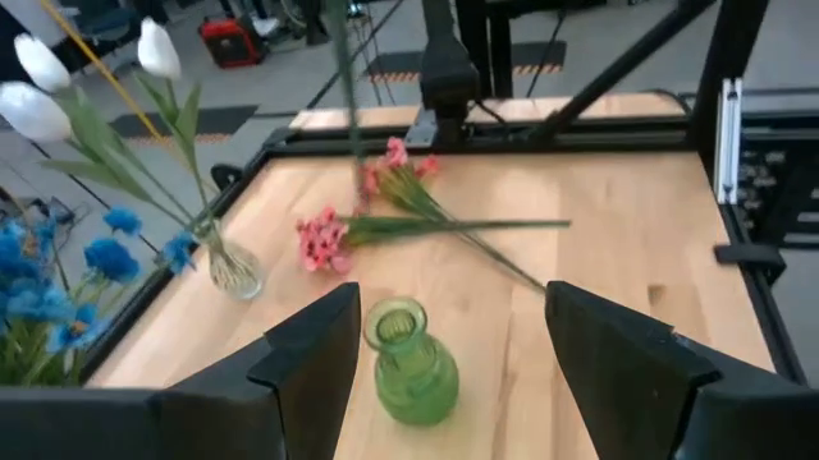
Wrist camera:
In the picture, if the green vase at x=416, y=369 slid a little to the right, would the sideways gap between the green vase at x=416, y=369 and the white tulip at x=32, y=113 widen? Return JSON. Answer: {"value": "yes"}
To move the green vase at x=416, y=369 onto the spot of the white tulip at x=32, y=113 by the shortest path, which way does it go in the image, left or right? Return JSON. Answer: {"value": "left"}
If you crop this photo a little at a time from the bottom edge, which of the green vase at x=416, y=369 or the white tulip at x=32, y=113 gets cut off first? Return JSON. Answer: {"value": "the green vase"}
